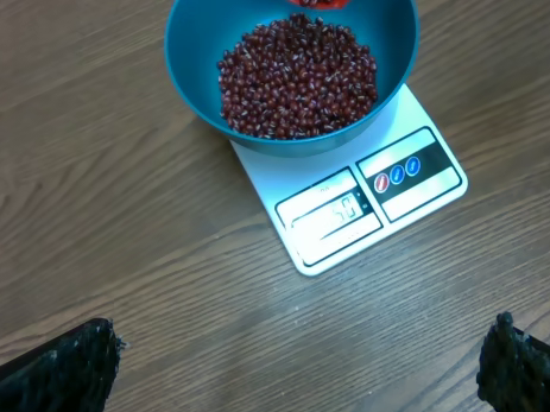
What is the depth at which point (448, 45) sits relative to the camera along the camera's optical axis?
34.5 centimetres

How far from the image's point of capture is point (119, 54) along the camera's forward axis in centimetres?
39.6

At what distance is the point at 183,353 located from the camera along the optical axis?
0.30 metres

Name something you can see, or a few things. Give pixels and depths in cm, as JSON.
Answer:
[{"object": "bowl", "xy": [198, 74], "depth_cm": 29.2}, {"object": "scale", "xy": [423, 187], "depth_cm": 29.5}]

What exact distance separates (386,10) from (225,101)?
139 millimetres

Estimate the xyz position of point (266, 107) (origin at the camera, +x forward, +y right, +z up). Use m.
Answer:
(0.290, -0.006, 0.074)

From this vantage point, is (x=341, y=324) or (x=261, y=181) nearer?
(x=341, y=324)

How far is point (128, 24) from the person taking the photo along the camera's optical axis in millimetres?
406

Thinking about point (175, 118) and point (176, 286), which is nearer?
point (176, 286)

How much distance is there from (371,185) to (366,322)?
0.345 feet

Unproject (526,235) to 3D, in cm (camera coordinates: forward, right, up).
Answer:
(28.8, 19.9, -2.4)

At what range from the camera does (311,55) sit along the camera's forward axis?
0.993 ft

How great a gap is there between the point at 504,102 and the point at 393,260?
17.3 centimetres

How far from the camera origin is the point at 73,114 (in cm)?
38.3

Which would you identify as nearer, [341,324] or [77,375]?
[77,375]

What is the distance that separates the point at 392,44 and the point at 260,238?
18.1 centimetres

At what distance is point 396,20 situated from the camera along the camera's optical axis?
26.9cm

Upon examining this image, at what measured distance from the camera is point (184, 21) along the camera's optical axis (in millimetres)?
274
